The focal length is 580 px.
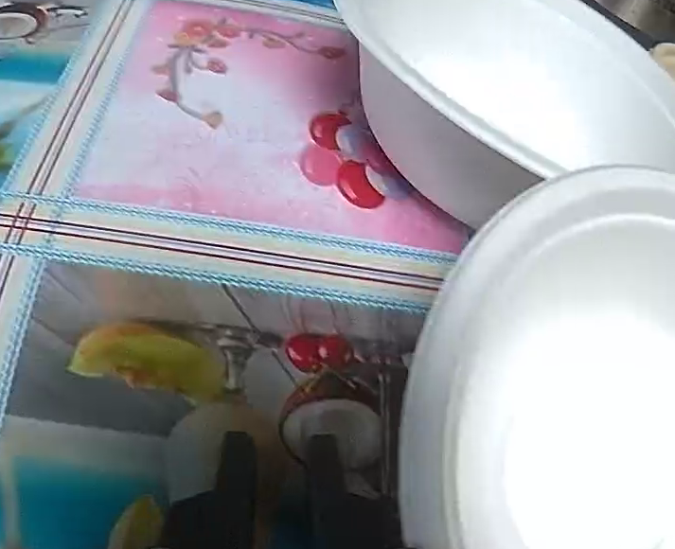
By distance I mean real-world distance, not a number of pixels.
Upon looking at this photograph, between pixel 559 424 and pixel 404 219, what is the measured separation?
0.081 metres

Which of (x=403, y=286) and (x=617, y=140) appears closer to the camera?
(x=403, y=286)

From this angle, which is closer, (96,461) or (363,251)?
(96,461)

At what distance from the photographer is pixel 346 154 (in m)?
0.192

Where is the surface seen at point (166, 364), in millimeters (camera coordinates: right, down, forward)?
(-40, 21, 131)

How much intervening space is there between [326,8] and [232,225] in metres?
0.148

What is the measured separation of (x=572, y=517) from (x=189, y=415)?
94 millimetres

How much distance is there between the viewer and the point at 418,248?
0.175m

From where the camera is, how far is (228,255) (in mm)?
155

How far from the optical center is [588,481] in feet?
0.419

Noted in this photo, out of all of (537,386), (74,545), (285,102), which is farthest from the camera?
(285,102)

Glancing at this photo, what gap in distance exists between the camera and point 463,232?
0.605 feet

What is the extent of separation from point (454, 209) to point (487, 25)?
0.096 m

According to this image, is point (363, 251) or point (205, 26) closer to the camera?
point (363, 251)

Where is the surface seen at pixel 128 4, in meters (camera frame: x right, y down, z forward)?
(-0.086, -0.117, 0.219)

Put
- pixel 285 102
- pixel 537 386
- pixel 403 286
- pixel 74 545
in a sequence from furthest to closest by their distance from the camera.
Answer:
pixel 285 102, pixel 403 286, pixel 537 386, pixel 74 545

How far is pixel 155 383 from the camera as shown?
12.8 centimetres

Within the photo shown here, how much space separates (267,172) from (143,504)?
10.5 cm

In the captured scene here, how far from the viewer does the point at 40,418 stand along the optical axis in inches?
4.50

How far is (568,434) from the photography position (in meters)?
0.128

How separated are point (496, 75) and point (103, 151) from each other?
15.6cm

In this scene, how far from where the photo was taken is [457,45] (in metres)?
0.218

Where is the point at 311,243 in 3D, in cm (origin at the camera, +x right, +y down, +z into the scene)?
(-0.7, -0.9, 16.5)
